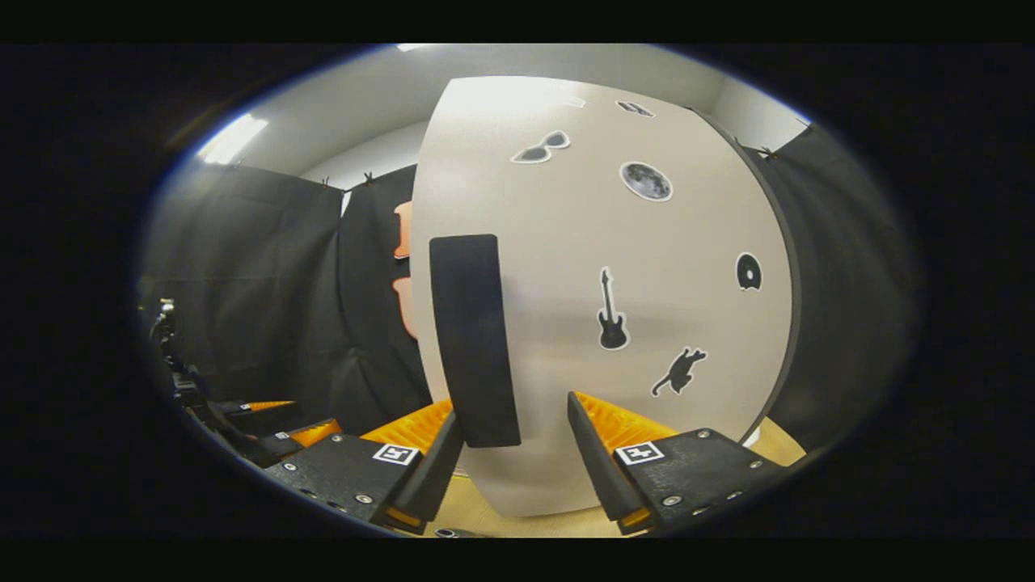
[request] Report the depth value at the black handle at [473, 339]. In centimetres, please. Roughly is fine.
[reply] 12
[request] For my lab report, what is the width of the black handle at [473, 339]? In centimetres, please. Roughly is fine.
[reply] 3
